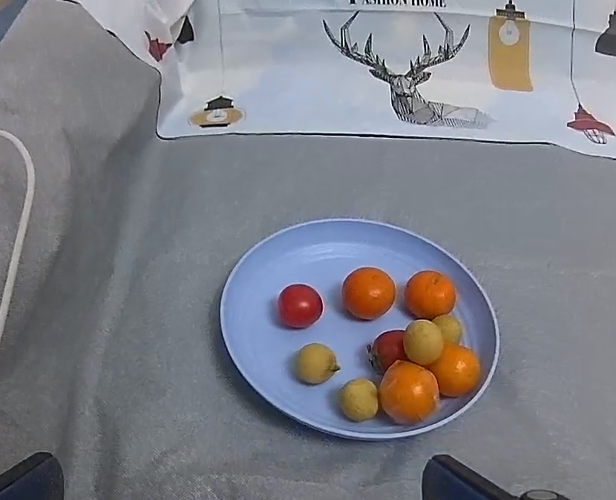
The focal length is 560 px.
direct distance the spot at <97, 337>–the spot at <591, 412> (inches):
14.3
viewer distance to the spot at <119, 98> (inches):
17.1
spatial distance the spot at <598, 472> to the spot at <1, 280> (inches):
15.1
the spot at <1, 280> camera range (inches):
9.8
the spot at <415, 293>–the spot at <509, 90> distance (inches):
16.8
